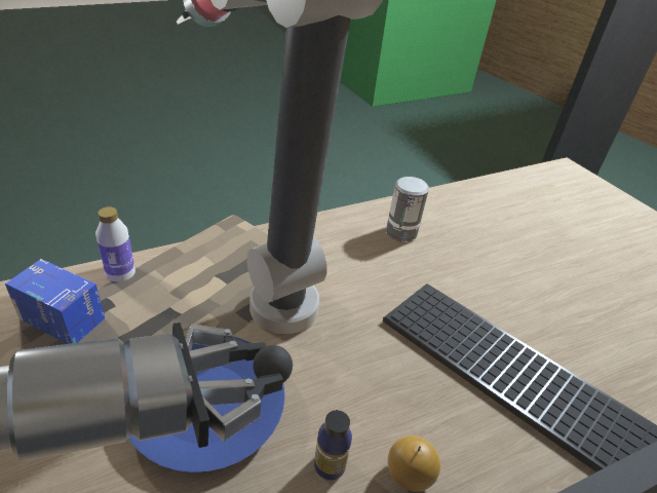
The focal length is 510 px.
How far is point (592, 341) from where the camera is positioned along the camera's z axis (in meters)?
0.909

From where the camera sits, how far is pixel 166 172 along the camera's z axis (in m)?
2.343

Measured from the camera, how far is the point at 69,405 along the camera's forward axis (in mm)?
282

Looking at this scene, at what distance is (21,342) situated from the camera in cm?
78.0

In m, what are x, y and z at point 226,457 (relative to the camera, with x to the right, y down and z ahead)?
(-0.132, 0.272, 0.655)

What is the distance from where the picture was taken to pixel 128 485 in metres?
0.630

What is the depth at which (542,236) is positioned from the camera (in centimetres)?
113.9

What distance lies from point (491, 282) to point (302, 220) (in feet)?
1.499

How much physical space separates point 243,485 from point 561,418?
17.92 inches

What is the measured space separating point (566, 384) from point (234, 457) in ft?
1.673

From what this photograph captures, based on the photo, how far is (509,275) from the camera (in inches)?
40.37

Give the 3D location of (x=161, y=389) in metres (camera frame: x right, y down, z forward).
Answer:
(-0.101, 0.086, 0.304)

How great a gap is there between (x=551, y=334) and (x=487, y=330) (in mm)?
122

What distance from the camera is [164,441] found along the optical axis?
26.40 inches

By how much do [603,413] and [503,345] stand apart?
0.529 ft

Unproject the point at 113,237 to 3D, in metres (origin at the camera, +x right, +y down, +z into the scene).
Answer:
(-0.365, -0.015, 0.849)

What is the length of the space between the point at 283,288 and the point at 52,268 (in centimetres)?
37.9

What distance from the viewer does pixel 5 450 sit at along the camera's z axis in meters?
0.645
